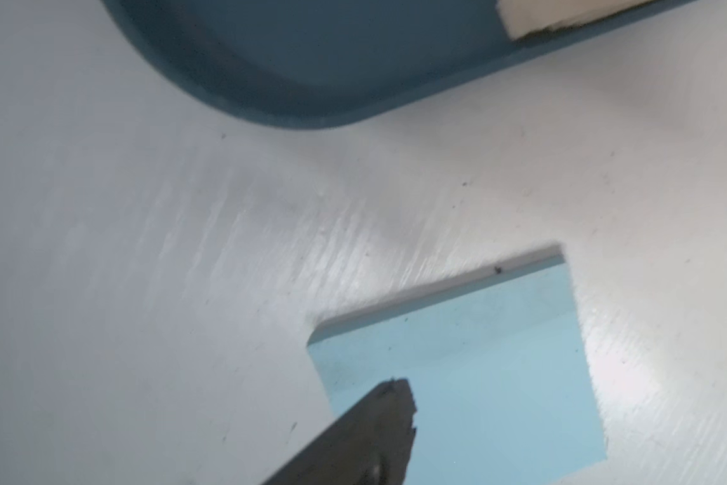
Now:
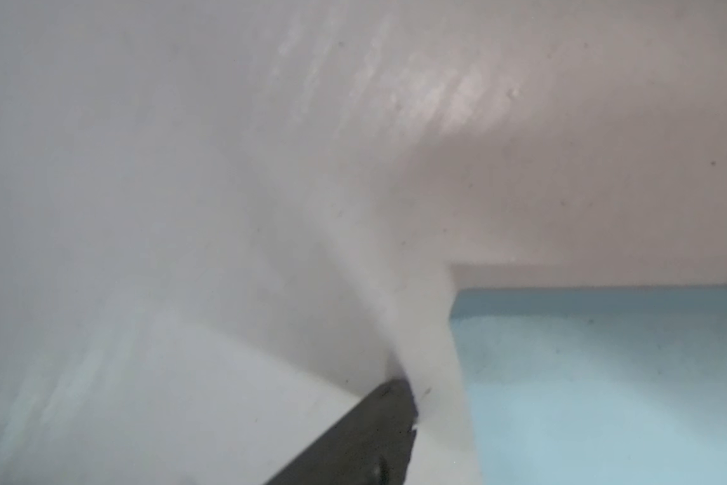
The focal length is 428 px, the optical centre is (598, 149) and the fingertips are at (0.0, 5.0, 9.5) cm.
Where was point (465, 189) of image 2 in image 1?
[301, 260]
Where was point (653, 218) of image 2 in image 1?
[430, 247]
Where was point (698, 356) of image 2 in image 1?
[481, 325]
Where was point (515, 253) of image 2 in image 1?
[349, 293]
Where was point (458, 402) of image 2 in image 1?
[327, 406]
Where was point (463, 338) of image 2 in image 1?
[319, 358]
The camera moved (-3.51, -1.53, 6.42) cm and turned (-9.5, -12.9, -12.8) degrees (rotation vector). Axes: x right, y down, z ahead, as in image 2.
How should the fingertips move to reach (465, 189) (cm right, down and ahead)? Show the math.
Match in image 1: (301, 260)
Lens distortion: small, but non-square pixels can throw off triangulation
Depth ≈ 8.1 cm
Right of the camera = (x - centre x) × depth / focal length = (465 - 598) × 8.1 / 428 = -2.5 cm
Down from the camera = (y - centre y) × depth / focal length = (189 - 149) × 8.1 / 428 = 0.8 cm
Offset = (right, down, depth) - fingertips = (-2.5, 0.8, 8.1) - (0.0, 5.0, 9.5) = (-2.5, -4.2, -1.4) cm
Would the fingertips close on that exact spot? no
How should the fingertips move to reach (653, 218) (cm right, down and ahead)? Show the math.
Match in image 1: (430, 247)
Lens distortion: small
Corrected for the turn = (430, 247) rotated by (9.5, 12.9, 12.8) degrees = (527, 145)
Shift in x = 527 - 653 = -126 px
Pixels from centre = 527 - 598 = -71 px
Depth = (focal length × move right - pixels from centre × move ahead) / shift = (428 × (-3.51) - (-71) × 6.42) / (-126) = (-1502.28 - (-455.82)) / (-126) = -1046.46 / (-126) = 8.3 cm
Right of the camera = (x - centre x) × depth / focal length = (653 - 598) × 8.3 / 428 = 1.1 cm
Down from the camera = (y - centre y) × depth / focal length = (218 - 149) × 8.3 / 428 = 1.3 cm
Offset = (right, down, depth) - fingertips = (1.1, 1.3, 8.3) - (0.0, 5.0, 9.5) = (1.1, -3.7, -1.2) cm
Would the fingertips close on that exact spot? no
